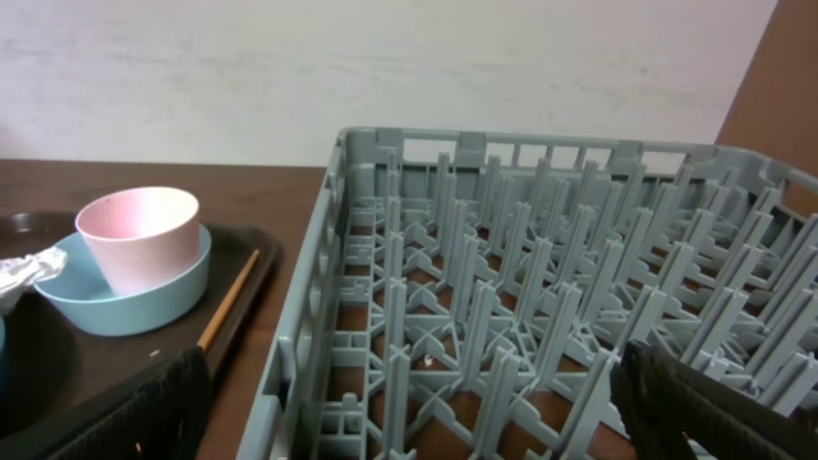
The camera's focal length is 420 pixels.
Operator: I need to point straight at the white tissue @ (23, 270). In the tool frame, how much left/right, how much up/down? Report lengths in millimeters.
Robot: Aligning the claw with the white tissue @ (23, 270) in the gripper frame takes 263 mm left and 72 mm down.
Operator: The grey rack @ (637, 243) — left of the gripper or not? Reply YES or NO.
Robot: NO
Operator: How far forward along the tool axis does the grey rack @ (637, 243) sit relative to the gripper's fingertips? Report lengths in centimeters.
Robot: The approach depth from the fingertips to the grey rack @ (637, 243) is about 24.8 cm.
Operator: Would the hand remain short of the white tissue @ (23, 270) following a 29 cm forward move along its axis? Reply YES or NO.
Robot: NO
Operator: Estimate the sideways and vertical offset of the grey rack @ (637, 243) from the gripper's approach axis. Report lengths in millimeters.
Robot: To center the grey rack @ (637, 243) on the tool axis, the gripper moves 198 mm right and 88 mm down.
